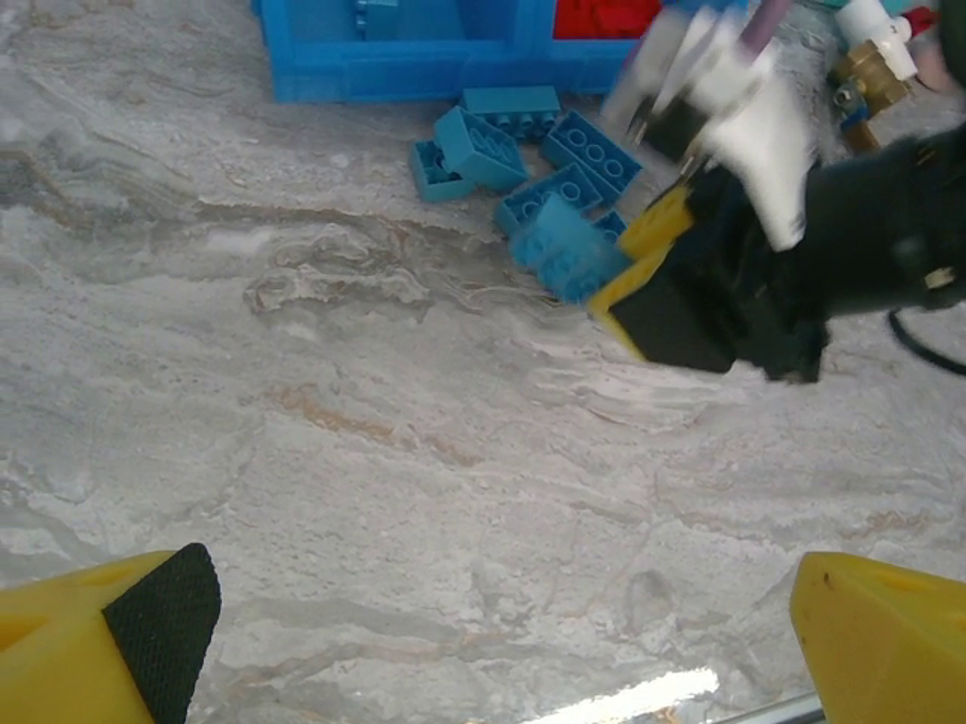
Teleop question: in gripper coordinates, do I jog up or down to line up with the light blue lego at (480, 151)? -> It's up in the gripper's frame.
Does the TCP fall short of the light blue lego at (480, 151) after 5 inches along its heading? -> yes
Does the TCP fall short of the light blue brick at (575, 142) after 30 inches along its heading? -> no
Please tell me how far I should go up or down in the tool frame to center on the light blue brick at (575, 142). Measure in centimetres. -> The gripper should go 3.4 centimetres up.
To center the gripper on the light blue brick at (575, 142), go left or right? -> That's right.
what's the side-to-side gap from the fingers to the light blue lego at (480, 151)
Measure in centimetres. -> 1.0 centimetres left, more or less.
